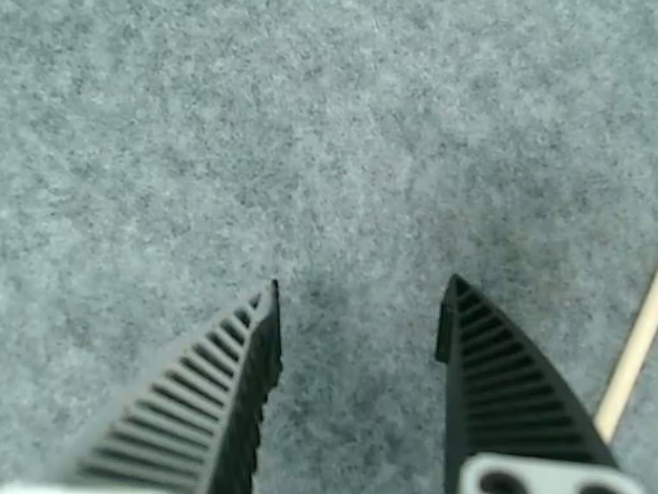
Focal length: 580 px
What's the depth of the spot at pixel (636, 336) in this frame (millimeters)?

158 millimeters or so.

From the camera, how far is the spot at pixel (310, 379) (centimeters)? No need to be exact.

15 centimeters or so.

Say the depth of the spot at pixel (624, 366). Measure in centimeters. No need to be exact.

Around 16 centimeters.

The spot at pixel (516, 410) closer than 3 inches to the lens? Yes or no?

no

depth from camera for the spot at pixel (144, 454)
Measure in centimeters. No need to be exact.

Close to 8 centimeters.

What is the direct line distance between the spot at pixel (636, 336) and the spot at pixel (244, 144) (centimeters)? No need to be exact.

Straight line: 12 centimeters.

